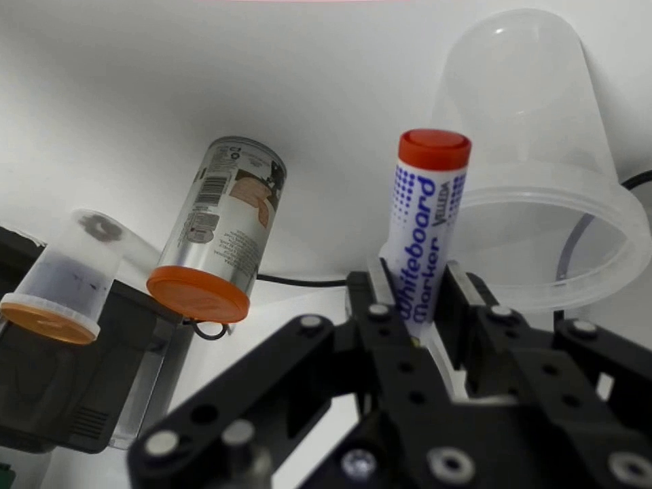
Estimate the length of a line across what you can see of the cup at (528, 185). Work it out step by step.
Physical size ≈ 16.0 cm
Opposite edges: (469, 30), (575, 308)
Apparent size = √((575 − 469)² + (308 − 30)²) = 298 px
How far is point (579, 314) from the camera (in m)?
0.354
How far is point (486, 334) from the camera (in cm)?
12.0
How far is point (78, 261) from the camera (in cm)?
53.3
